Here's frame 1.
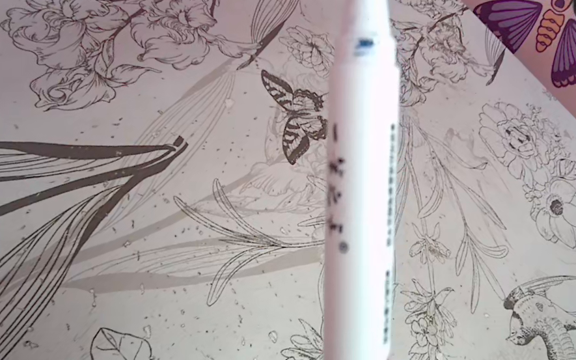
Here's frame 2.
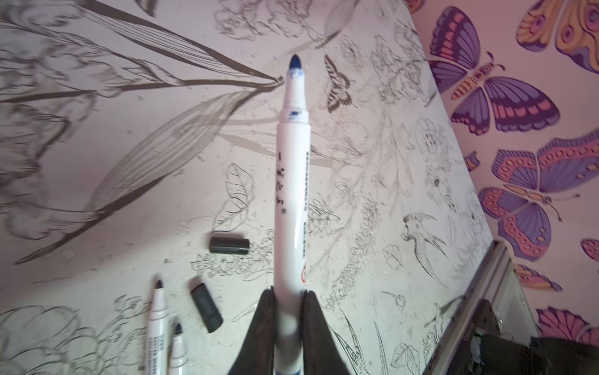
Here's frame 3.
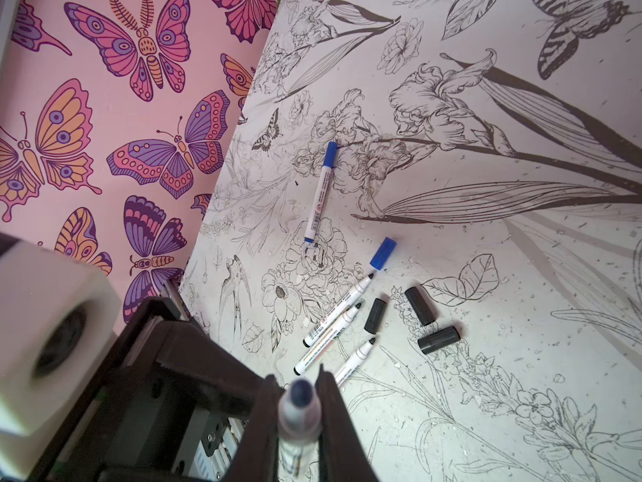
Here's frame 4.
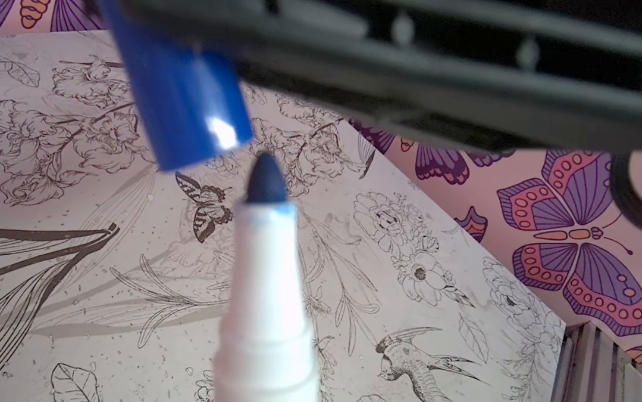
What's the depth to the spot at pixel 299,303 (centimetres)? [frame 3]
38.5 cm
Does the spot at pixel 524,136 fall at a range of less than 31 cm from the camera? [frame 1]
no
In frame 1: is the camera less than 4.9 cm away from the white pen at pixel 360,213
no
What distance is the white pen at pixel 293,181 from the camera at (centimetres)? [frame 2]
7.7 cm
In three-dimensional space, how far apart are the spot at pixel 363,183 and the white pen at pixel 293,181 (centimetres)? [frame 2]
26.1 cm
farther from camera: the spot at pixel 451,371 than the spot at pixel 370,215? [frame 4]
no
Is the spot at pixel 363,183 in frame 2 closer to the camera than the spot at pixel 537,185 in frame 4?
yes
